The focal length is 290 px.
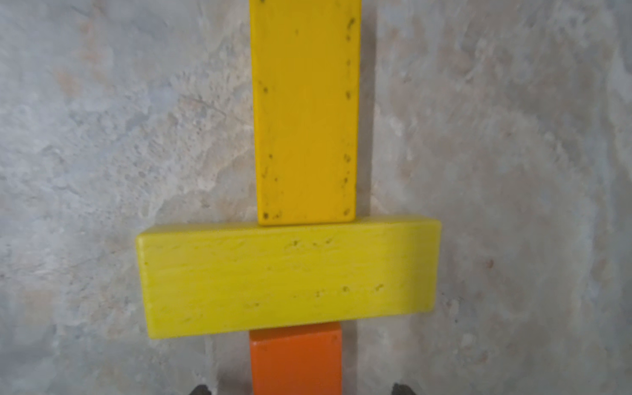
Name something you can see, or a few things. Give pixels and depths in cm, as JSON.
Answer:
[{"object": "yellow cross", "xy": [288, 272], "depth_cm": 8.2}, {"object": "orange block", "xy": [297, 387], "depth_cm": 8.6}]

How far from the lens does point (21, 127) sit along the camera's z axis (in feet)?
0.26

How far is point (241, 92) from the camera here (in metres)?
0.09

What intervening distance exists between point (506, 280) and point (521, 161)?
4.5 cm

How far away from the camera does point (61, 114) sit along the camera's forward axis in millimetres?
81

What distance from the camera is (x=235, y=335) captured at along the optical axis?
0.316 feet

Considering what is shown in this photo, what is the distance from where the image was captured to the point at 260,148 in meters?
0.08

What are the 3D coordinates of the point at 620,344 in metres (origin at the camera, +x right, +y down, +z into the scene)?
(0.147, 0.067, 0.140)

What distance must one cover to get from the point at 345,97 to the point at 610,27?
11.4 centimetres

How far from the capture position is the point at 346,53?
0.09 meters

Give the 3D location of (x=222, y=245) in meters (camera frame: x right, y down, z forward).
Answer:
(-0.026, 0.013, 0.078)

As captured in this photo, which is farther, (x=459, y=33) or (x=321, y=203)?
(x=459, y=33)

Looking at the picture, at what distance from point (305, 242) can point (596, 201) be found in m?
0.13

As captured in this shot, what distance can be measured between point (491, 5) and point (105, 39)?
124 millimetres

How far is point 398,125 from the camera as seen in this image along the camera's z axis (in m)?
0.10

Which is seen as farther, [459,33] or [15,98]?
[459,33]

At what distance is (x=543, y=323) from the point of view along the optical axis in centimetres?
12.8
